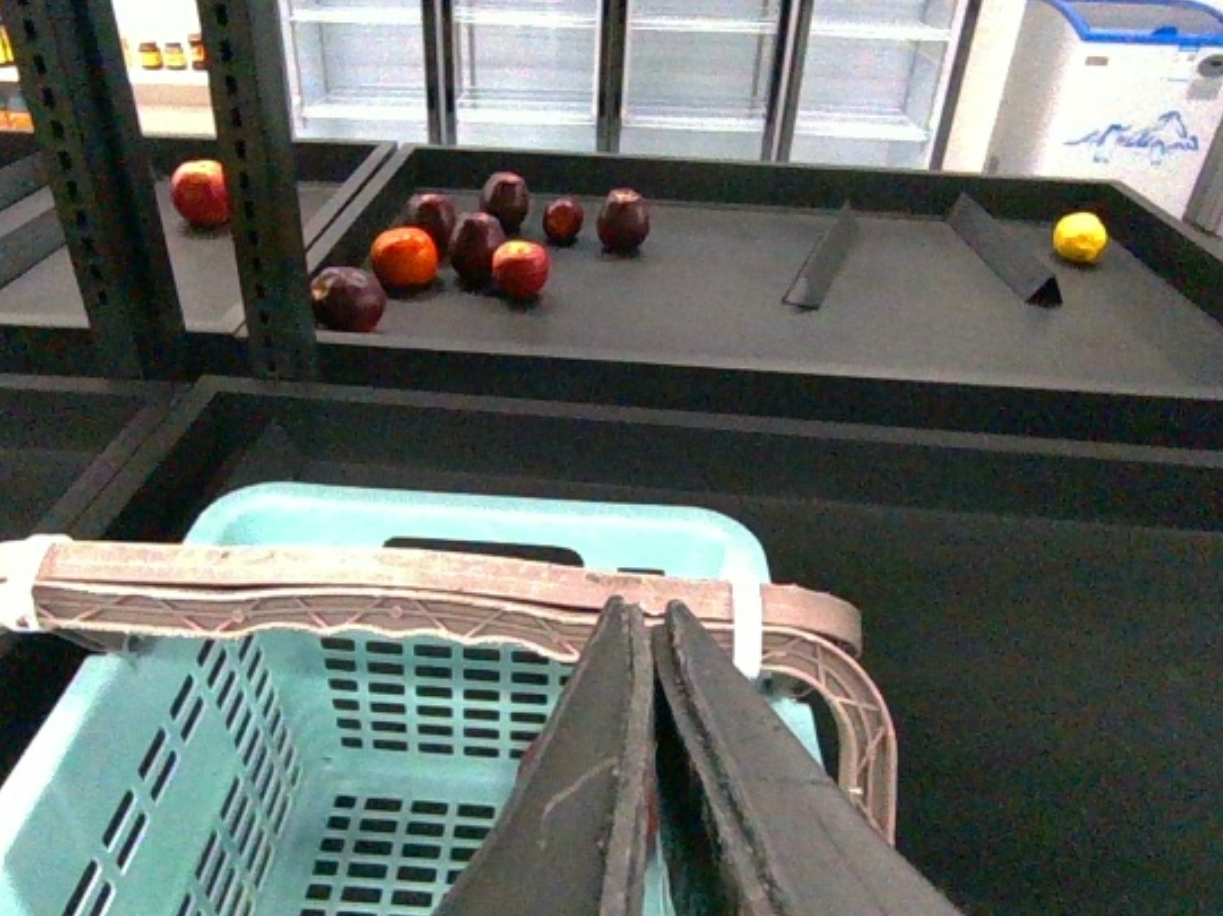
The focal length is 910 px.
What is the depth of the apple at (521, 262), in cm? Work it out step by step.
Actual span ≈ 7.6 cm
Edges: (521, 240), (521, 299)
Apparent span = 299 - 240 = 59 px
Distance = focal length * actual span / apparent span = 910 * 7.6 / 59 = 117.2 cm
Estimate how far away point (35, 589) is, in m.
0.263
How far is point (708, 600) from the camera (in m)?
0.258
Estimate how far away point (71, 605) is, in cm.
26.3
